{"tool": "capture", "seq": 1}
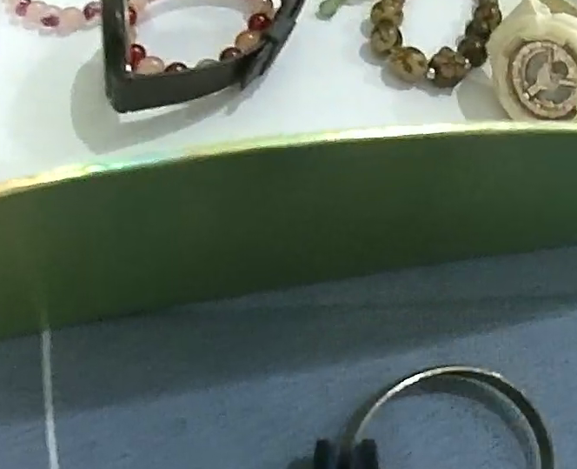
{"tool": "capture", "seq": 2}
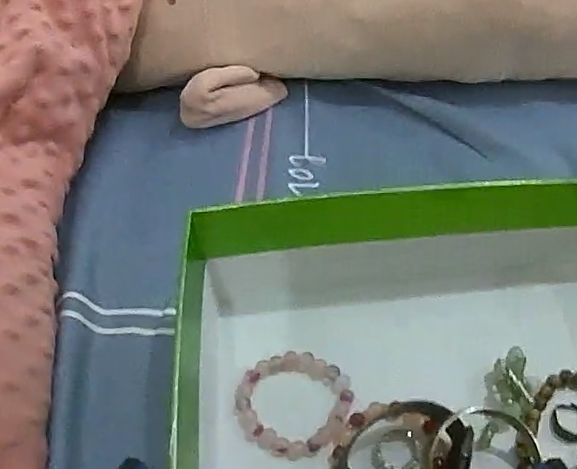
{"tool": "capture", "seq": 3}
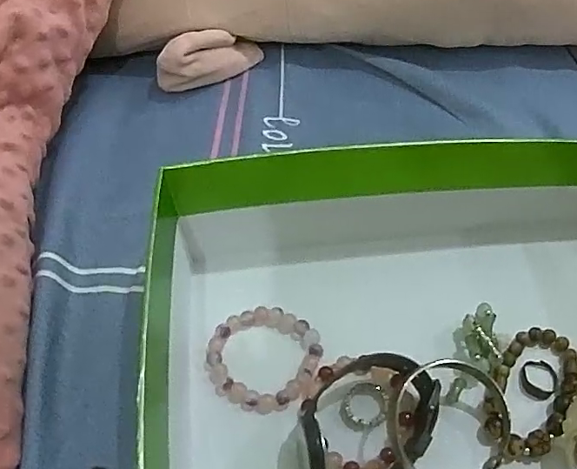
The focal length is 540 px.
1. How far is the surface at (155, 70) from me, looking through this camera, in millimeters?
approx. 452 mm
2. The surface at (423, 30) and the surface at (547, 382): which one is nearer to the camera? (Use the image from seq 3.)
the surface at (547, 382)
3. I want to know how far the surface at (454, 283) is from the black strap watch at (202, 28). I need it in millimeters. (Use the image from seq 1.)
approx. 119 mm
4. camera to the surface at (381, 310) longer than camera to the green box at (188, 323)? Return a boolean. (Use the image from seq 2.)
true
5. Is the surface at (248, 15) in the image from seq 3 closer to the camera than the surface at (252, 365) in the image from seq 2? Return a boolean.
false
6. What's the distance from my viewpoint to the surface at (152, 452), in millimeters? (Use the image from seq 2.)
approx. 248 mm
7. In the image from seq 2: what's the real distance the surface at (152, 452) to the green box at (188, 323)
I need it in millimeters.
approx. 80 mm
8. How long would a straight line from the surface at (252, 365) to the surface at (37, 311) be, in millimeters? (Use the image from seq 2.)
approx. 124 mm
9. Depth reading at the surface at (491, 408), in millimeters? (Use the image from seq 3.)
approx. 233 mm
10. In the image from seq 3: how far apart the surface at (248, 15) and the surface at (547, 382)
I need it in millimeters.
approx. 343 mm
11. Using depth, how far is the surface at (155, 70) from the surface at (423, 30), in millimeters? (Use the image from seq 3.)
approx. 230 mm
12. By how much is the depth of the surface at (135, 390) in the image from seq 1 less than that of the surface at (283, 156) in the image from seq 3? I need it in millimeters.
128 mm
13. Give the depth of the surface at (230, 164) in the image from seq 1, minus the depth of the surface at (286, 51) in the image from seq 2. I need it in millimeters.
-339 mm
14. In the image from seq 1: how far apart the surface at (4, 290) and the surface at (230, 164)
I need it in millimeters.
approx. 59 mm
